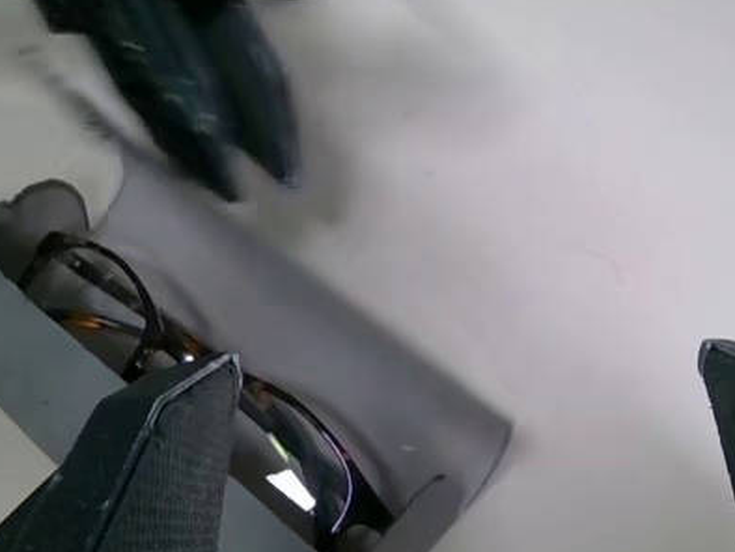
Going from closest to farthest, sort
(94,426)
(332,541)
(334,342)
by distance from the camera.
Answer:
(94,426) → (332,541) → (334,342)

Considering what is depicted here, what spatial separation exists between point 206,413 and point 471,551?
0.355 ft

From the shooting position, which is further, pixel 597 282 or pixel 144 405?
pixel 597 282

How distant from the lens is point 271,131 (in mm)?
208

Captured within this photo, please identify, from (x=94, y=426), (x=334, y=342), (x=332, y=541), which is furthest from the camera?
(x=334, y=342)

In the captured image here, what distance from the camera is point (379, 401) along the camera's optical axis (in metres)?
0.205

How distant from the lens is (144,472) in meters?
0.069

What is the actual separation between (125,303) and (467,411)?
104mm

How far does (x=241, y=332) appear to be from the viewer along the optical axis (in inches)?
8.76

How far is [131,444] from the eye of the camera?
6.9 centimetres

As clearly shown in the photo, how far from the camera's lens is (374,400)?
0.206m

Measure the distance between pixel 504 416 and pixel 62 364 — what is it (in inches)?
4.52

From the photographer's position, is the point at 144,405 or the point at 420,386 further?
the point at 420,386

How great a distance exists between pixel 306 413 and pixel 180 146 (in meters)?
0.076

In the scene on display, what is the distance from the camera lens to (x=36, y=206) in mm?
225

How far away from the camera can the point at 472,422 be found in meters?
0.201

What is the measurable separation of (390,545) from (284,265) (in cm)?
10.5

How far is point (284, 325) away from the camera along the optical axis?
0.737 feet

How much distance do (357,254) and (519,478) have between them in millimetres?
93

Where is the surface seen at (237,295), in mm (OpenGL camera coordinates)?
(-40, -6, -232)

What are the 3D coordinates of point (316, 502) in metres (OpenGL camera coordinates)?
(-0.012, -0.054, -0.172)

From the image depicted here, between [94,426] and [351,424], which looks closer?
[94,426]

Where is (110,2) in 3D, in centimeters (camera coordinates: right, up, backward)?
(-6.4, 6.8, -19.2)
